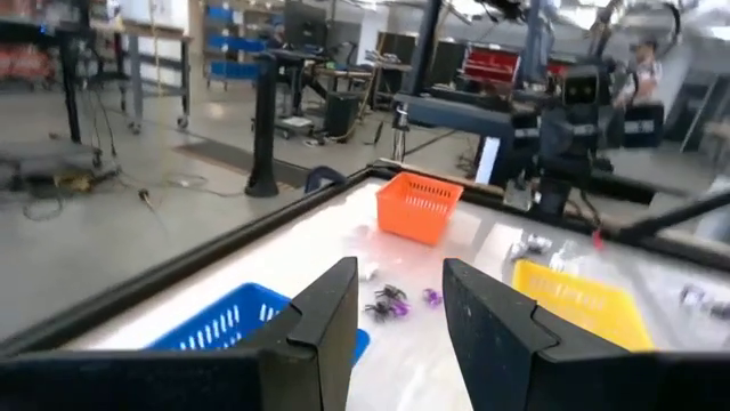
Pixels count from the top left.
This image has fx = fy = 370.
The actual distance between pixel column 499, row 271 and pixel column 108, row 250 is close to 6.8 ft.
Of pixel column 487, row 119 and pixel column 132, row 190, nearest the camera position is pixel column 487, row 119.
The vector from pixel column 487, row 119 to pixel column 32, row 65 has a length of 14.5 ft.
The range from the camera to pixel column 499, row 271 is 1.6 ft.
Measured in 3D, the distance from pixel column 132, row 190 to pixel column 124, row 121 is 6.6 ft.
